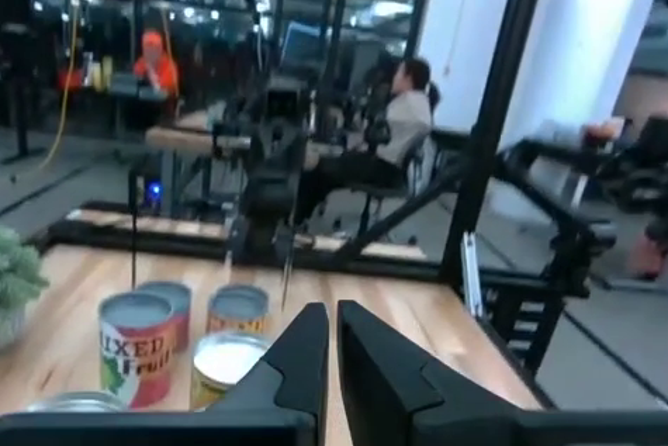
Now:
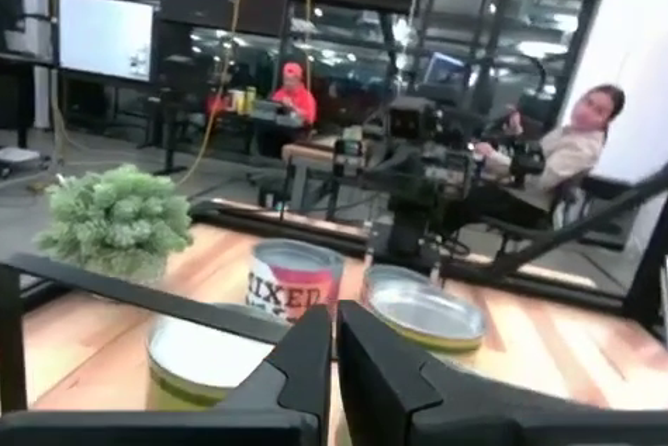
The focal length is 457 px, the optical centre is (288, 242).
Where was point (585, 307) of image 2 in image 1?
[412, 280]
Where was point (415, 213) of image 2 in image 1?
[268, 217]
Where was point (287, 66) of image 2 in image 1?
[145, 37]
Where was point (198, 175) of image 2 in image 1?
[60, 157]
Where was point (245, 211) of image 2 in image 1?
[104, 227]
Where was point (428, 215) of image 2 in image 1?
[280, 215]
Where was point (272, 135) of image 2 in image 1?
[136, 110]
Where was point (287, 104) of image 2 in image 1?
[149, 77]
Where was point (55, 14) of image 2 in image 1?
out of view
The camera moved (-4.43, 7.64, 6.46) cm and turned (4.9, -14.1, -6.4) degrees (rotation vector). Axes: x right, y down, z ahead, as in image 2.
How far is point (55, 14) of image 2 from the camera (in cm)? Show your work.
In image 1: out of view, so can't triangulate
Depth by eye ≈ 376.2 cm
